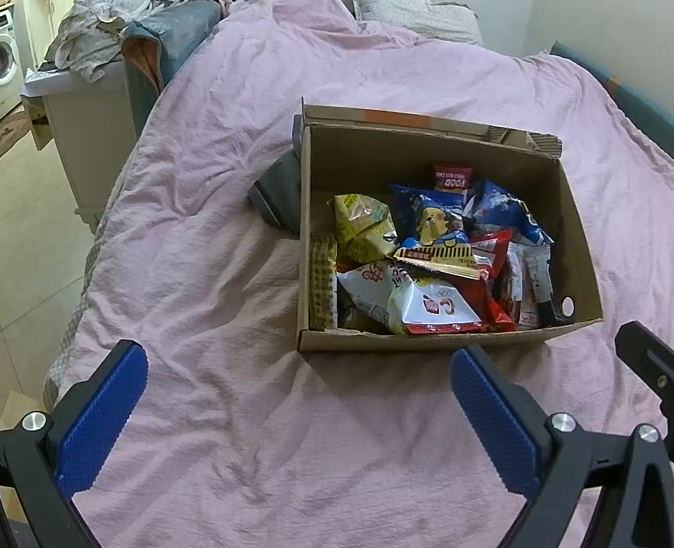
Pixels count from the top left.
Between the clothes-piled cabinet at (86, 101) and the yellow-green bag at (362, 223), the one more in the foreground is the yellow-green bag.
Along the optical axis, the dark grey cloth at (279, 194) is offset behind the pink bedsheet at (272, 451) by 15.9 centimetres.
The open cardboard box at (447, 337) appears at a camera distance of 24.9 centimetres.
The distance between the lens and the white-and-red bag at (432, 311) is 26.1 centimetres.
